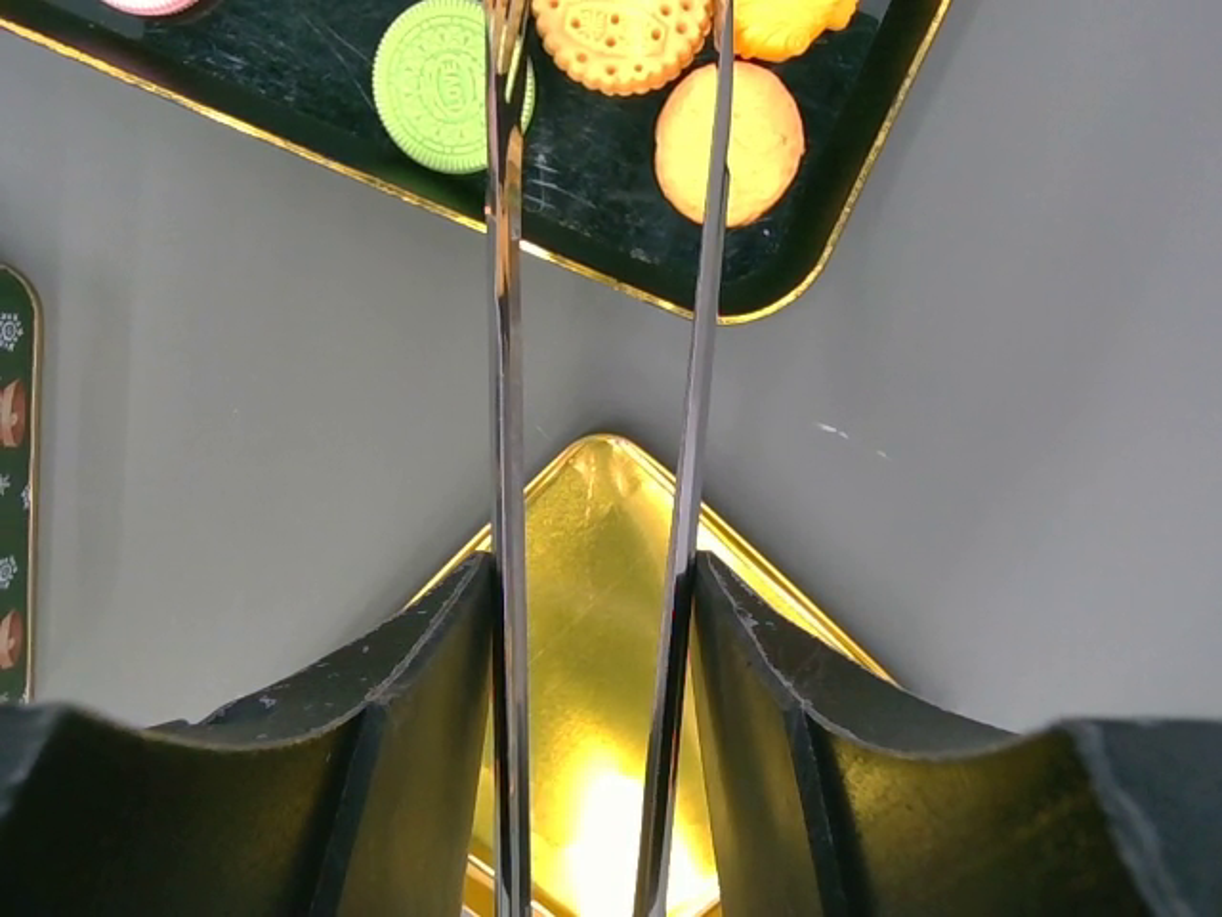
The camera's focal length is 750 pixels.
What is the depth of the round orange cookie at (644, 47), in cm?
20.5
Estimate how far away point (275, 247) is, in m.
0.227
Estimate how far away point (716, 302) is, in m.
0.222
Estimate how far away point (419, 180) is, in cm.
21.0
